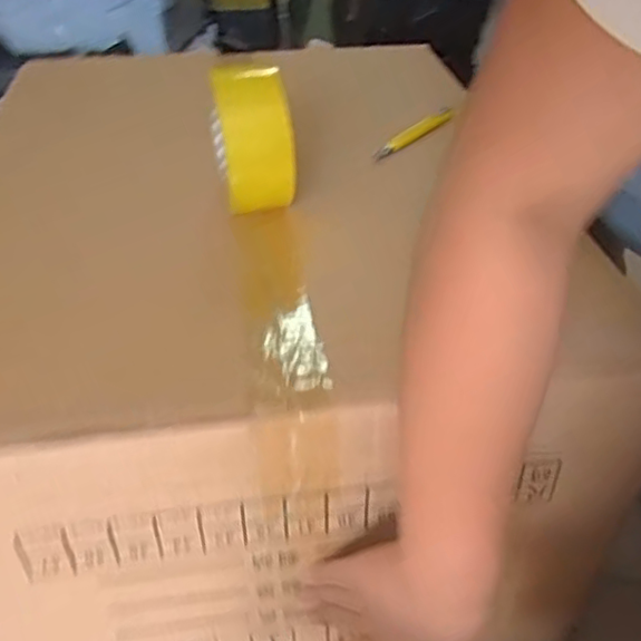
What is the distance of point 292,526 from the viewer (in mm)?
447

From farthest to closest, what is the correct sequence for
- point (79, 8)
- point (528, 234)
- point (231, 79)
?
point (79, 8)
point (231, 79)
point (528, 234)

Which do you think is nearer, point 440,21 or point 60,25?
point 60,25

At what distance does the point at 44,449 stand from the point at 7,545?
0.084 m

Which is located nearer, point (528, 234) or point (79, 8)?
point (528, 234)

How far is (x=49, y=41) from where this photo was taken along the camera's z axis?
120.4 cm

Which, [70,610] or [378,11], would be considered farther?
[378,11]

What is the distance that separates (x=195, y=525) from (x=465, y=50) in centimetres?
143.5

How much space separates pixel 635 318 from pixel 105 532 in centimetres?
35.1

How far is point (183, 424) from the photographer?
385 millimetres

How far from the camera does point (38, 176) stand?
0.690 meters

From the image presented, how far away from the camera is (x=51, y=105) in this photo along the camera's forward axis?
0.779m

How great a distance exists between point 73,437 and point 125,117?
1.687 feet

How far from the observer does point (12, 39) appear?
3.925 feet

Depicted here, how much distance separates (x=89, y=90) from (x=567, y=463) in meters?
0.677

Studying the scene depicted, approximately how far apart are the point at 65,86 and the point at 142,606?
0.599 meters

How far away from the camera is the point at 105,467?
393mm

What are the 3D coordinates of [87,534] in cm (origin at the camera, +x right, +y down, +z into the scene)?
(-14.2, 13.1, 42.6)

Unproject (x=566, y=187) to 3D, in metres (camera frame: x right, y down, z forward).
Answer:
(0.105, -0.056, 0.280)

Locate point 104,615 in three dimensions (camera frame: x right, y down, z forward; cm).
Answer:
(-14.6, 20.1, 47.3)

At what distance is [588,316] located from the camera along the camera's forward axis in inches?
15.68

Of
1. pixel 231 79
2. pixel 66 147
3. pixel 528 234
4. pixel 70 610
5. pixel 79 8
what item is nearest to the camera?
pixel 528 234

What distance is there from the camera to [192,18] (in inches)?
53.40
